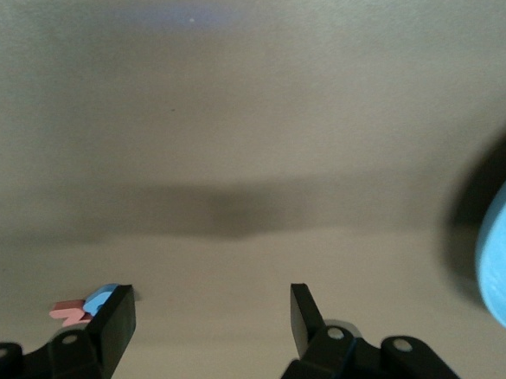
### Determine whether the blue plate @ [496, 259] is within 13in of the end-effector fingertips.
yes

